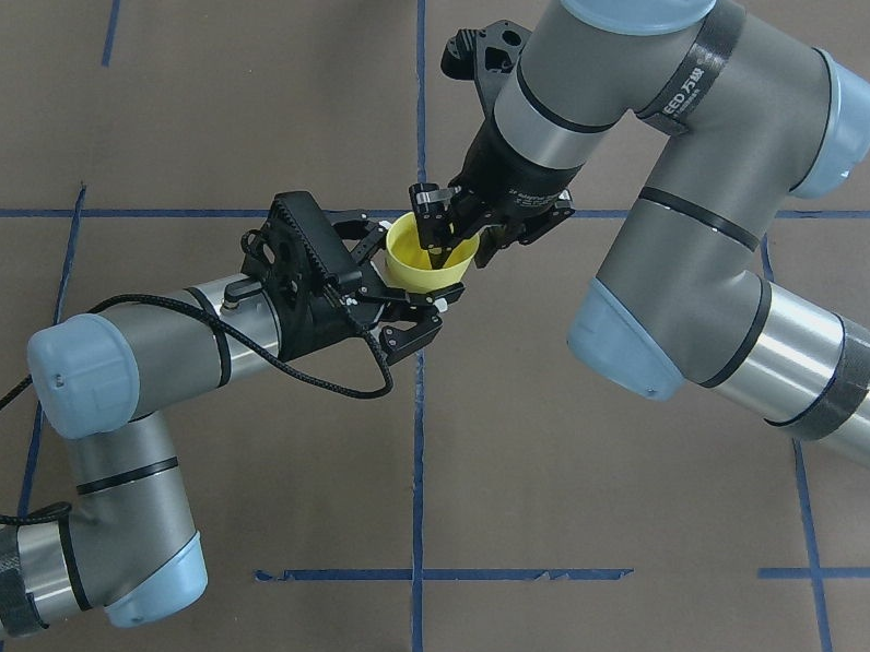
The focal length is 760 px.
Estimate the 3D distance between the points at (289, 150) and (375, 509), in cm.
44.1
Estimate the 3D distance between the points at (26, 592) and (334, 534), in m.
0.302
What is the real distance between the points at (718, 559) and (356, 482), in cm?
37.3
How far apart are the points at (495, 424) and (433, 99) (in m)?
0.414
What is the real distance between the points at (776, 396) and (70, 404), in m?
0.422
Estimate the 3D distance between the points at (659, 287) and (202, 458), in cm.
54.5
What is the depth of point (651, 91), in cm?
42.7
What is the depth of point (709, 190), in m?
0.425
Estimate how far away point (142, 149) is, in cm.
92.7
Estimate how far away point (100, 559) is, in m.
0.548
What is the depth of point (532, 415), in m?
0.813
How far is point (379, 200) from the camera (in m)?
0.902
